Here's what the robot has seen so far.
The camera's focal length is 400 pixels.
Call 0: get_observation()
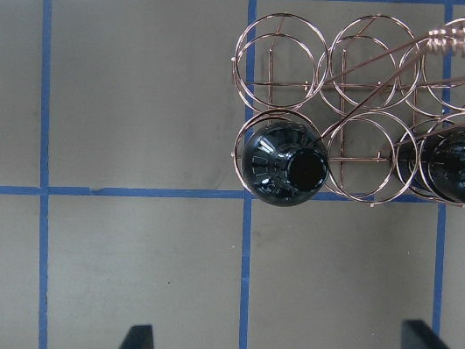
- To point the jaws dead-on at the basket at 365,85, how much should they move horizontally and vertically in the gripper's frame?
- 132 mm right; 142 mm up
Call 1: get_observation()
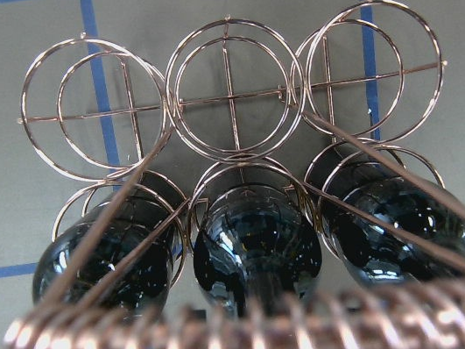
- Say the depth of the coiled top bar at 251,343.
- 121 mm
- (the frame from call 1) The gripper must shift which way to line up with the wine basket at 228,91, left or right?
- Left
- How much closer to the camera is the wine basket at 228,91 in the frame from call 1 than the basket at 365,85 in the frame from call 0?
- 129 mm
